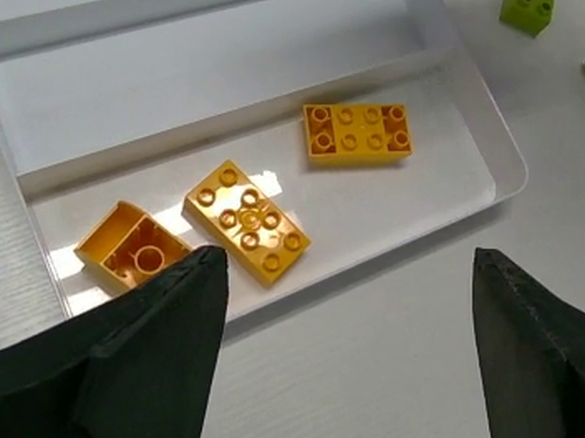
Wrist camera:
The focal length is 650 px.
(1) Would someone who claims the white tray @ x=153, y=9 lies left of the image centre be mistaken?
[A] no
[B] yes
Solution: A
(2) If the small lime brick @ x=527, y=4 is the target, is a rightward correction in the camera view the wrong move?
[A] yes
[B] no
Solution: B
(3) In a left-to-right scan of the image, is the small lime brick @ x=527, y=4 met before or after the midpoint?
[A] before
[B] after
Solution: B
